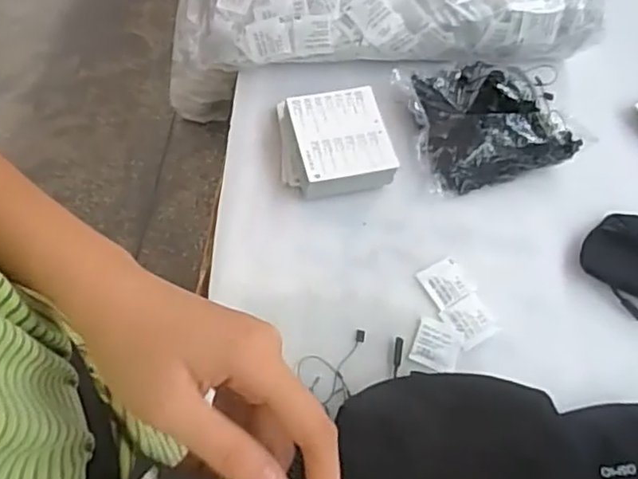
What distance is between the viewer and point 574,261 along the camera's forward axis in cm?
63.8

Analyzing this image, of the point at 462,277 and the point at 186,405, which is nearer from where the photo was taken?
the point at 186,405

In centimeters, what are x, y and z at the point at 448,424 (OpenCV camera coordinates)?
(9.5, 13.4, 50.6)

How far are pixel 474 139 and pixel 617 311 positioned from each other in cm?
20.4

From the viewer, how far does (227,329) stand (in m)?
0.28

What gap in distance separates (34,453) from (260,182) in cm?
39.6

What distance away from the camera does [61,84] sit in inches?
65.05

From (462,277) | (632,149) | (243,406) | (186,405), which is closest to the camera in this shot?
(186,405)

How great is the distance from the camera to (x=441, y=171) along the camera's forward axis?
2.128 feet

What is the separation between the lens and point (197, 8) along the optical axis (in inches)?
26.64

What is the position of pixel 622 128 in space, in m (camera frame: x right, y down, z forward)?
(0.337, -0.129, 0.721)

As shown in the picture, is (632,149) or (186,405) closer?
(186,405)

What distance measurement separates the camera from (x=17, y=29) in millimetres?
1720

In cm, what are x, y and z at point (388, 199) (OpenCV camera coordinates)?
(6.8, -4.5, 64.0)

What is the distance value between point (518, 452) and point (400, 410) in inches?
3.43

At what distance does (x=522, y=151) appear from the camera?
0.64 m

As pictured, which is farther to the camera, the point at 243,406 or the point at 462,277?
the point at 462,277

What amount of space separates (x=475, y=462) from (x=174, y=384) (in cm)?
30.4

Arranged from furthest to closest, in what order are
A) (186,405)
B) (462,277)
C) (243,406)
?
(462,277), (243,406), (186,405)

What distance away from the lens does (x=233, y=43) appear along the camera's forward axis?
659mm

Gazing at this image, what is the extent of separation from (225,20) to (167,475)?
0.51m

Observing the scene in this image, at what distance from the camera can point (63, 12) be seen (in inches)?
68.07

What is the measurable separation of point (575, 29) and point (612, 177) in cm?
16.3
